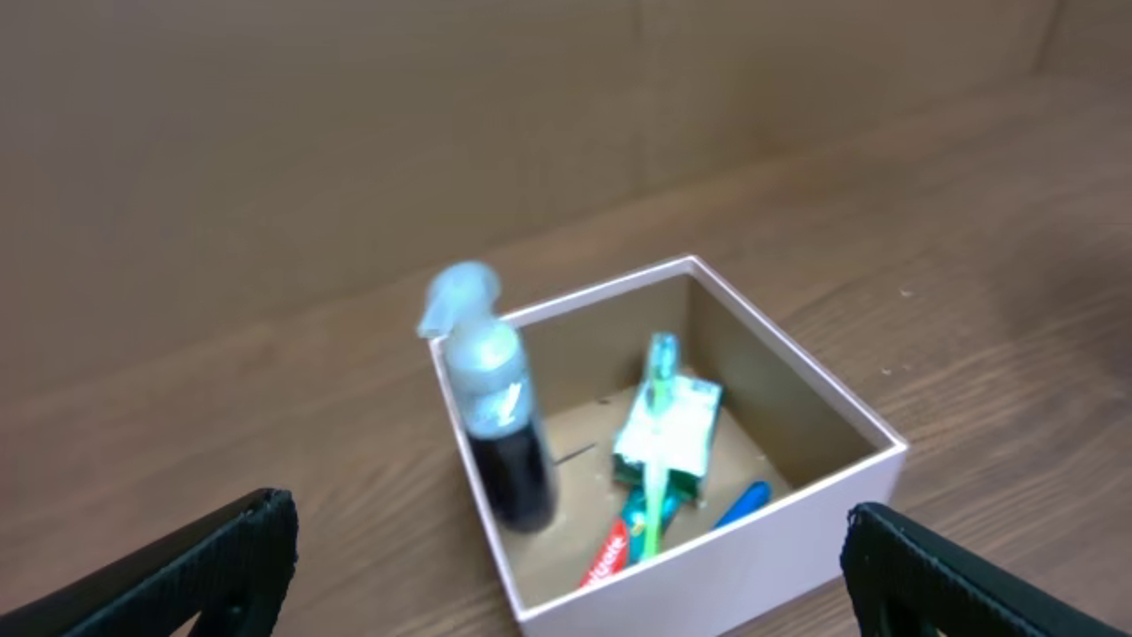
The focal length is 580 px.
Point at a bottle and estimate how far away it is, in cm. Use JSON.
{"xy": [485, 356], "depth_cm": 29.6}
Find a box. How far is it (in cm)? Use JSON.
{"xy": [803, 439], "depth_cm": 33.7}
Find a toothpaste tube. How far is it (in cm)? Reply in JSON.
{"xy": [623, 547], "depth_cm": 31.5}
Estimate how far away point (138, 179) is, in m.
0.467
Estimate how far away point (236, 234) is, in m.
0.523
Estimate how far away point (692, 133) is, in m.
0.670
